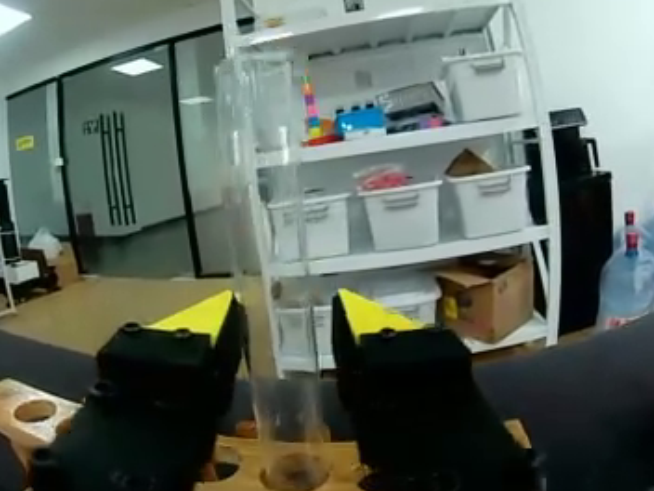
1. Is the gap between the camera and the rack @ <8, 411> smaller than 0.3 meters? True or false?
true
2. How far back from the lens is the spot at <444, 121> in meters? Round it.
about 1.4 meters
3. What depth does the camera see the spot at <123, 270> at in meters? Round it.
about 3.7 meters
